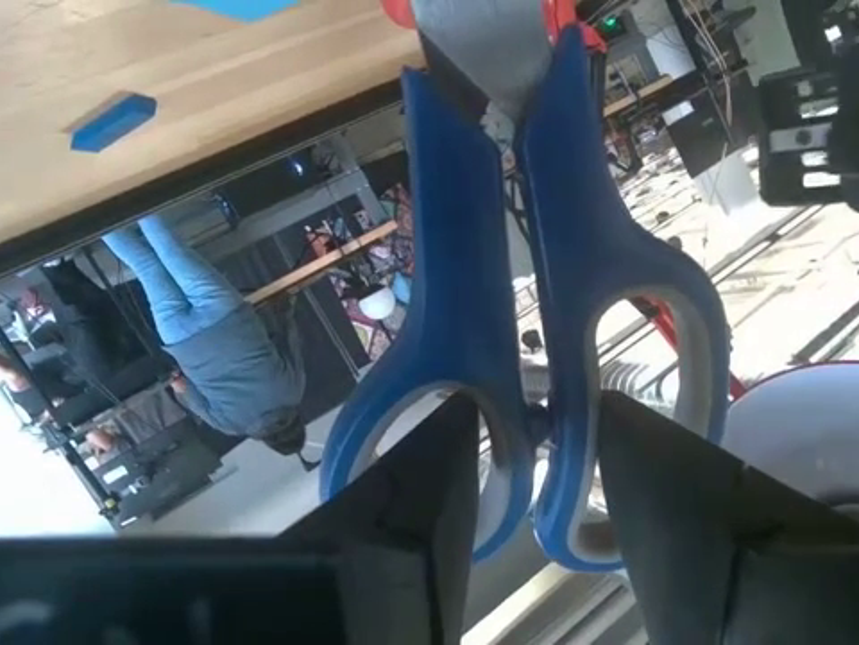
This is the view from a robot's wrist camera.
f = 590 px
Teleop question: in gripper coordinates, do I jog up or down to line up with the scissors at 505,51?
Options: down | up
up
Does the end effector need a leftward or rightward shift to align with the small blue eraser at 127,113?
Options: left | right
left
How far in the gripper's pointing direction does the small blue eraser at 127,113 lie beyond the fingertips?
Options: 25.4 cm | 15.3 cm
25.4 cm
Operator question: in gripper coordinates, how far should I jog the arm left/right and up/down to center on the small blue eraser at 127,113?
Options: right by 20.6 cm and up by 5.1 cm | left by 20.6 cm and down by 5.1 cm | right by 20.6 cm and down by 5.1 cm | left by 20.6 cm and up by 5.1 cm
left by 20.6 cm and up by 5.1 cm
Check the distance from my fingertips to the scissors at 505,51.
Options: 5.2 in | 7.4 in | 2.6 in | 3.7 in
2.6 in
